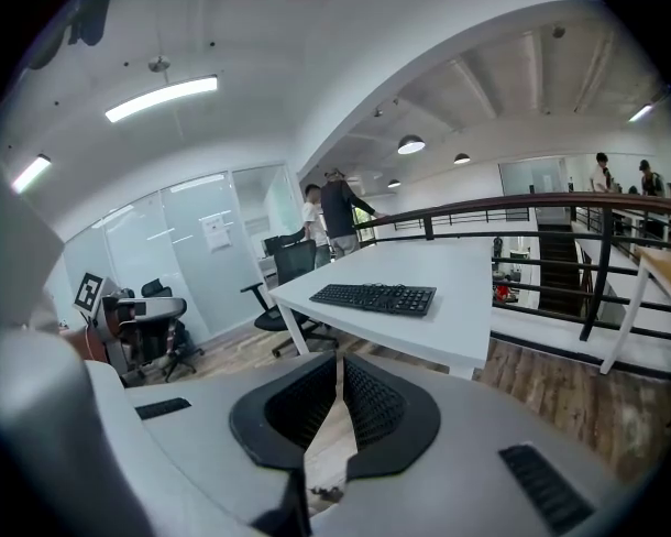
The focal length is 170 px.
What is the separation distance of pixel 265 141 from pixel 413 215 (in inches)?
98.28

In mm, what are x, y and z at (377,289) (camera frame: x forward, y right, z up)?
(520, 136, -69)

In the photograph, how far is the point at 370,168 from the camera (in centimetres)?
521.0

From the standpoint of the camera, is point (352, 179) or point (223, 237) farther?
point (352, 179)

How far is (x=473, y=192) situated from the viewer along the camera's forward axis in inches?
145.87

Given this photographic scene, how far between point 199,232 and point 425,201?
609.5cm

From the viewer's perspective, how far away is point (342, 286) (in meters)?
0.641

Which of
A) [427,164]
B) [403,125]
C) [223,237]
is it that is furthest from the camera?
[427,164]

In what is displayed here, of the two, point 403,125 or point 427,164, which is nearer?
point 403,125

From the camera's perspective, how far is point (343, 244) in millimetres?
1789

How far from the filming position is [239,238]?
7.156ft

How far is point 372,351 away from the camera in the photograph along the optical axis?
1.194 m

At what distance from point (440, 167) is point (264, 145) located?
483.1 centimetres

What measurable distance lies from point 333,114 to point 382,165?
4.620 meters

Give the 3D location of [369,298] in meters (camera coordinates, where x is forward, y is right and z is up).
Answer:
(0.493, 0.102, -0.092)

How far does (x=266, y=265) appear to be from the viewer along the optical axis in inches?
95.71

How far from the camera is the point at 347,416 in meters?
0.788

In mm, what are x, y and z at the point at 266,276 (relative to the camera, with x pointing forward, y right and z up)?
(2449, -1054, -126)

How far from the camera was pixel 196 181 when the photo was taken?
5.822 ft

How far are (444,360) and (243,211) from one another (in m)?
2.693

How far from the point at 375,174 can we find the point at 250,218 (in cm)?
472.3

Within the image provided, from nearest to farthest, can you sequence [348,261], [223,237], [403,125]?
[348,261], [223,237], [403,125]
